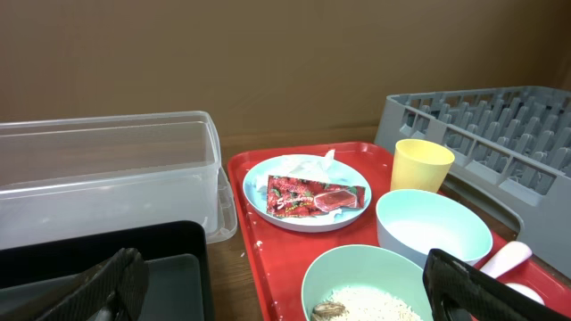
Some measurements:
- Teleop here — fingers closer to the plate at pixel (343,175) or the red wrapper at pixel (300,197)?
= red wrapper
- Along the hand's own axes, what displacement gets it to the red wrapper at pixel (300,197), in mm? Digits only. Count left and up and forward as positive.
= [-18, -138, 252]
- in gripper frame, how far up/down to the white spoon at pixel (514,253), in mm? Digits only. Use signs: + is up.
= -158
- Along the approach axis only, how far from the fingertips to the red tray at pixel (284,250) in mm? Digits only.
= 185
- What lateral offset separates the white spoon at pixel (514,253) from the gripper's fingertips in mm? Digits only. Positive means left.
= -252
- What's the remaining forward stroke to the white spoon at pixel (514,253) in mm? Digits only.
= 170
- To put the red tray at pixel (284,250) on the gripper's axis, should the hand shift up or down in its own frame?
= down
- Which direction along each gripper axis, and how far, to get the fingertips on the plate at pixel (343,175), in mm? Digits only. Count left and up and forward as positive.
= [-92, -154, 341]
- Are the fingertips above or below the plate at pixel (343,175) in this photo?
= below
